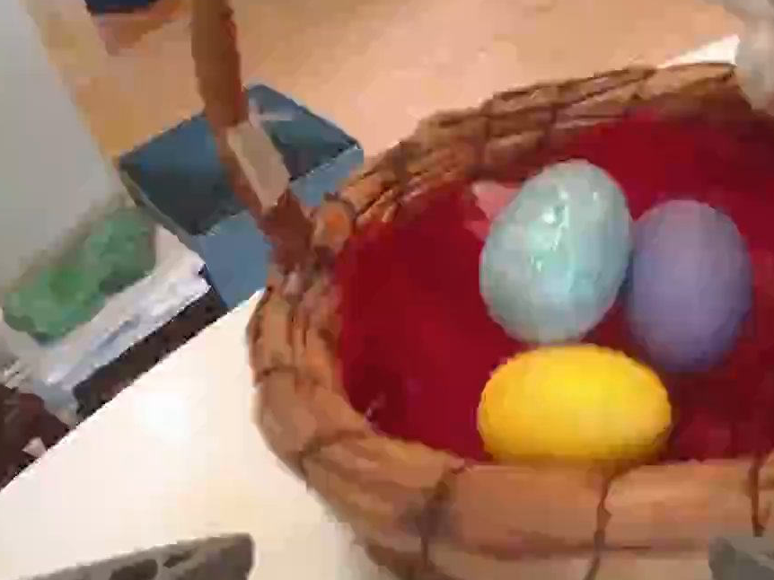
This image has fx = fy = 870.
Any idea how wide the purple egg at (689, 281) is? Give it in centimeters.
about 3.7 cm
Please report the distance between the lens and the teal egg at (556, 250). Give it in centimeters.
about 23.7 cm
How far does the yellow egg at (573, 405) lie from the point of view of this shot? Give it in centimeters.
about 23.1 cm
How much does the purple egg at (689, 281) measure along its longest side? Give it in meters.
about 0.052 m
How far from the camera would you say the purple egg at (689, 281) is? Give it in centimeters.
about 24.6 cm
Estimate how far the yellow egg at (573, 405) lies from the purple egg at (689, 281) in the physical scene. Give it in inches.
about 2.0 in
